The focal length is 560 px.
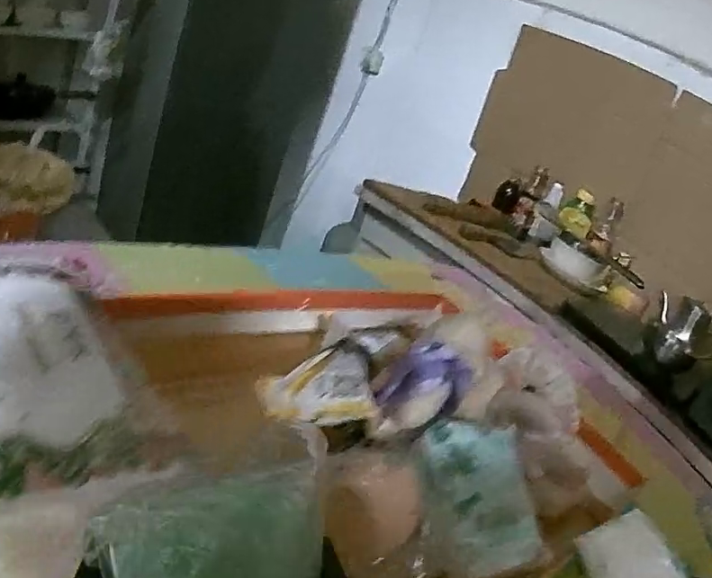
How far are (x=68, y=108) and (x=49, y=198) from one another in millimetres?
961

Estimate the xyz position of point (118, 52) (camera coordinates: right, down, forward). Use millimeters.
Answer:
(-786, -906, 1753)

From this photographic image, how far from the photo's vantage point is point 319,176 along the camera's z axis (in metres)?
2.34

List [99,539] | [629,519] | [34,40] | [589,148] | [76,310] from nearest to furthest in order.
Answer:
[99,539], [629,519], [76,310], [589,148], [34,40]

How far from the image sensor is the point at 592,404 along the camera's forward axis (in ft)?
1.60

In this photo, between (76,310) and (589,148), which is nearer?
(76,310)

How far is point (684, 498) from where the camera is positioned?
41.1 cm

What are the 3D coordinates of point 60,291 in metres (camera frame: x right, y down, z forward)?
(-0.122, -0.003, 0.209)

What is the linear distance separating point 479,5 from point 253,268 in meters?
1.71

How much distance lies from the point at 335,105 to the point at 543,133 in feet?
3.11

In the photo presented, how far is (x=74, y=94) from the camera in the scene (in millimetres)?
1764

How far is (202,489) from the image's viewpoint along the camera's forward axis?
9.0 cm

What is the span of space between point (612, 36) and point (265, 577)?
179.5 cm

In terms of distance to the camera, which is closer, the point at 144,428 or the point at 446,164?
the point at 144,428

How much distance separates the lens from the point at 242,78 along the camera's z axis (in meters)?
1.92

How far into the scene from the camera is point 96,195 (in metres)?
2.17

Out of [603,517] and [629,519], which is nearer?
[629,519]

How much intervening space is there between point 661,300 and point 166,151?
5.390 ft

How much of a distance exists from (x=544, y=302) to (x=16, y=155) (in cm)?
114.0

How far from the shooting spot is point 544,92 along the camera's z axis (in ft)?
5.21

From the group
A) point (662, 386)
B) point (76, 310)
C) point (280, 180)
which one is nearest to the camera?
point (76, 310)

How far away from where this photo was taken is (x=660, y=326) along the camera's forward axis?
0.98 meters

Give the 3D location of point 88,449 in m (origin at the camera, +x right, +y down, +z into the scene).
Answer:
(-0.076, 0.045, 0.139)
